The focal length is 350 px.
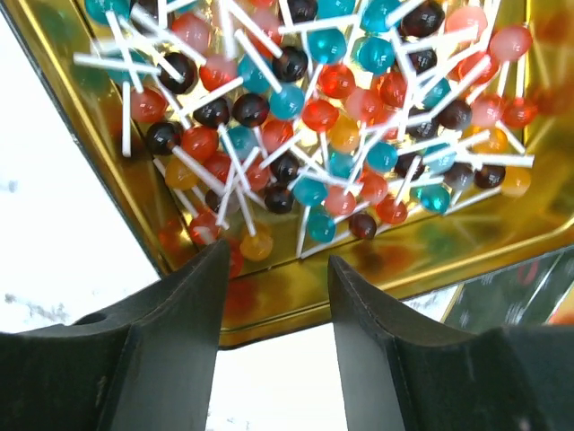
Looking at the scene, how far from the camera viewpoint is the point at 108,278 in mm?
185

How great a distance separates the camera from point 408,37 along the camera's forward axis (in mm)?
139

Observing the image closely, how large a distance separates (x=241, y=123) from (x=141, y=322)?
98mm

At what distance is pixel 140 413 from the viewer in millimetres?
68

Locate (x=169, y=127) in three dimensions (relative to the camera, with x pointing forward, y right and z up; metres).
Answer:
(0.146, -0.050, 0.039)

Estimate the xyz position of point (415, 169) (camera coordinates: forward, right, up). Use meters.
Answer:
(0.164, 0.059, 0.024)

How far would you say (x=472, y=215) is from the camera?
0.176m

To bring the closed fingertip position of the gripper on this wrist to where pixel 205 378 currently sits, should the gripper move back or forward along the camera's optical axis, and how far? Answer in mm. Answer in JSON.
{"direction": "back", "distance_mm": 35}

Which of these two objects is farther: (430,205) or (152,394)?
(430,205)

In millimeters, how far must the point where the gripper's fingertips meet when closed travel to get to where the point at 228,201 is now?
37

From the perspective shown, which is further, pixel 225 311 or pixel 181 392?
pixel 225 311

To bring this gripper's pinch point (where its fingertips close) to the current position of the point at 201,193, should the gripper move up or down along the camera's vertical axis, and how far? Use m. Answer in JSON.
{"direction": "up", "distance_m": 0.031}

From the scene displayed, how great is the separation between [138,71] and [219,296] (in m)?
0.092

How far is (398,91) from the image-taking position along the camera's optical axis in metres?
0.147

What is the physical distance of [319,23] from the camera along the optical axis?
136 mm

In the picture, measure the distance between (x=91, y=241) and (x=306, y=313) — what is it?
4.44 inches

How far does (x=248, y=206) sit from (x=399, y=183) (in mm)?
73

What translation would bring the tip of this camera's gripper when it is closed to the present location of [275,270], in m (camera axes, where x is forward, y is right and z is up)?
(0.032, -0.001, -0.007)

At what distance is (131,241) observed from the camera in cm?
17.7

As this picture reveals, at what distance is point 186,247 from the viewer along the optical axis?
0.542 ft

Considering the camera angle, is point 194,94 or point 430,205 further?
point 430,205

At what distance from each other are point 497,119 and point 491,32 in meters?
0.037

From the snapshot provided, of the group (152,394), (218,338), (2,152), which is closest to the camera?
(152,394)

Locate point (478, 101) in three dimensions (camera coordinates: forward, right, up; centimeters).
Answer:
(15.6, 8.5, 5.3)

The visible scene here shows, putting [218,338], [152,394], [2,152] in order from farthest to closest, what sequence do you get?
[2,152] → [218,338] → [152,394]

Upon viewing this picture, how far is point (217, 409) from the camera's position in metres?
0.242

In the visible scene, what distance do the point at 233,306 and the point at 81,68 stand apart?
11.4 cm
